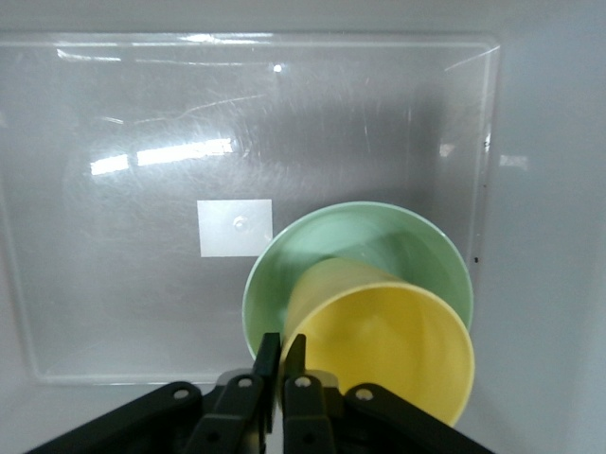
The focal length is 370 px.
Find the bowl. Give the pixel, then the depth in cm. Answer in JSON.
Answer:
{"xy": [379, 231], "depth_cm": 21.7}

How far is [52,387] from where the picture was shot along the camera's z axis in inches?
9.41

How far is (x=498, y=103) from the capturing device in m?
0.21

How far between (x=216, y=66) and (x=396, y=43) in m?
0.10

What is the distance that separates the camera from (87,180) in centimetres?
21.4

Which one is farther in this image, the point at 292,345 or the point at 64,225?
the point at 64,225

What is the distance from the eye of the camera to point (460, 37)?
20.3 cm

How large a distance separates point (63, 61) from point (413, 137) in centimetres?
19.9

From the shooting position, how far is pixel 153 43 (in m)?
0.20

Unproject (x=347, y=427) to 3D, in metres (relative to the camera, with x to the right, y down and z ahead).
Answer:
(0.012, 0.058, 0.108)

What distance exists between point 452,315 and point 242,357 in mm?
147

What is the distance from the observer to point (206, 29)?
19.9 cm

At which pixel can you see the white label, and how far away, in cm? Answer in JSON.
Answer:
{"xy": [234, 227], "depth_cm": 22.2}

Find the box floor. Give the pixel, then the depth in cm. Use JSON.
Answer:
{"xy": [123, 123], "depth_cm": 20.7}

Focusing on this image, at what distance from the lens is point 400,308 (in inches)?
7.58

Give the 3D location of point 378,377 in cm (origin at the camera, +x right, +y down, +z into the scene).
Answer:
(3.7, 7.6, 18.9)

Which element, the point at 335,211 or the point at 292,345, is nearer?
the point at 292,345

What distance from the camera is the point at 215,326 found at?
23.6 cm

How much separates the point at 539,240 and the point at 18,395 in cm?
31.9

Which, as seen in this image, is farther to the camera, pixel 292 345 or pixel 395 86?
pixel 395 86
